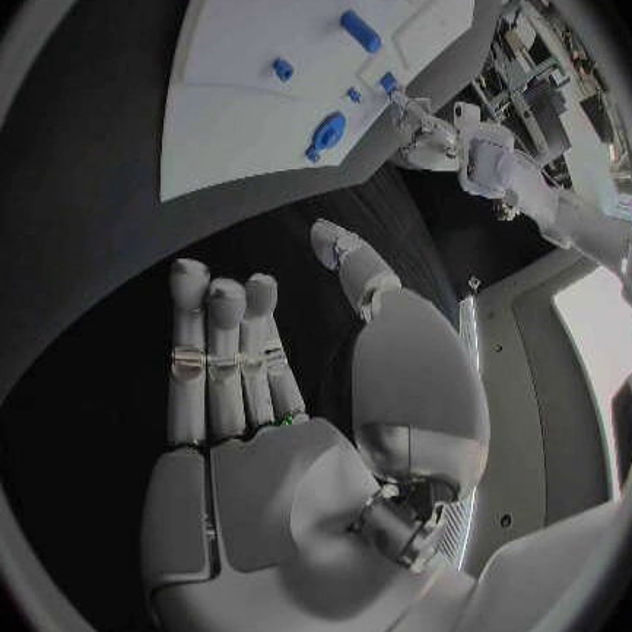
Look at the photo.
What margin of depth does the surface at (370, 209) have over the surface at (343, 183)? 36.7 in
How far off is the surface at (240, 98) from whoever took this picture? 4.9 in
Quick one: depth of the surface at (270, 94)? 5.6 in
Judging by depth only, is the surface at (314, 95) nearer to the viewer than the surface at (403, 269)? yep
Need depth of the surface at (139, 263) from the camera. 7.8 in
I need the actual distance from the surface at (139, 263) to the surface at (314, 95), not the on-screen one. 11.4 in
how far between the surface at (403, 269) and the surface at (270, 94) 76.9 in
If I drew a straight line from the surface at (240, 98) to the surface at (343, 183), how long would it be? 21.5 in
